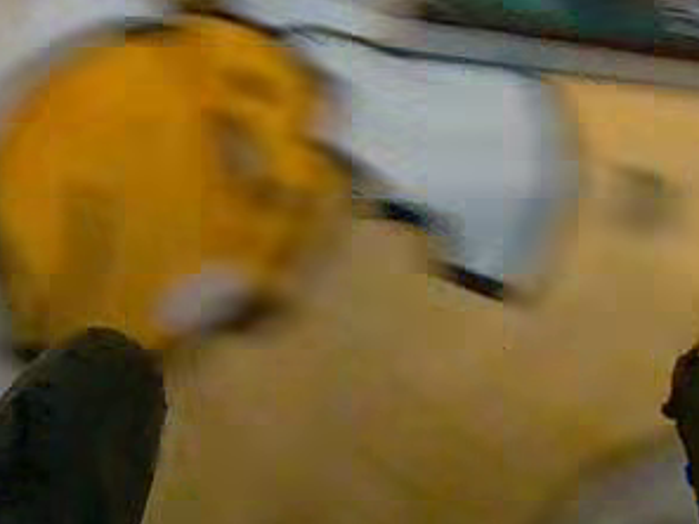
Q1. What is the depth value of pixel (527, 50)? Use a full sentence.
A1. Measured from the camera, pixel (527, 50) is 33.9 cm away.

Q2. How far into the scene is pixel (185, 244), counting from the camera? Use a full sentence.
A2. The camera sees pixel (185, 244) at a depth of 30.7 cm.

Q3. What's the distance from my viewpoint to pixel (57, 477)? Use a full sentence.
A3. The z-distance from the camera to pixel (57, 477) is 7.4 cm.

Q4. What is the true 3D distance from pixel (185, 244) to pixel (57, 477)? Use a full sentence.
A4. Measured point to point, pixel (185, 244) and pixel (57, 477) are 23.7 cm apart.

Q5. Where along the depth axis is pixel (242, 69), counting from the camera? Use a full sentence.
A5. In camera coordinates, pixel (242, 69) has a depth of 31.4 cm.

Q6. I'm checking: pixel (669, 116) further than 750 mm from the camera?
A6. No

